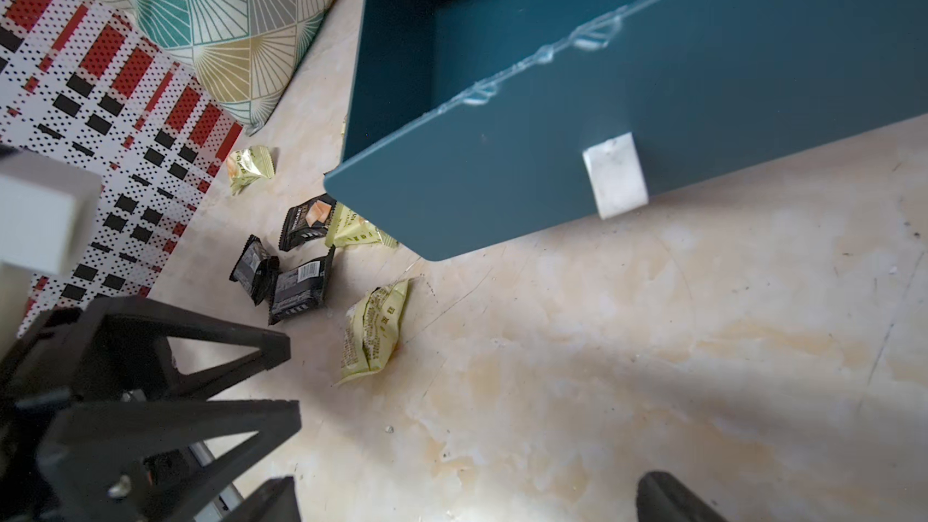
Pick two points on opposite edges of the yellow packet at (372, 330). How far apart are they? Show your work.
True span ≈ 3.7 cm
Edge pixels: (346, 325), (397, 336)
Apparent span = √((397 - 346)² + (336 - 325)²) = 52 px
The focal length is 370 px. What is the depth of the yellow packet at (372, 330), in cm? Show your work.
Distance = focal length × true span / apparent span = 370 × 3.7 / 52 = 26.3 cm
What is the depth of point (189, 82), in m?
0.59
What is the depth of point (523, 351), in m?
0.23
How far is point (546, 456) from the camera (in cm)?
19.8
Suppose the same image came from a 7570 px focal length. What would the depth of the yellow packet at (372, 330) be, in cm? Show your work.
Distance = focal length × true span / apparent span = 7570 × 3.7 / 52 = 538.6 cm
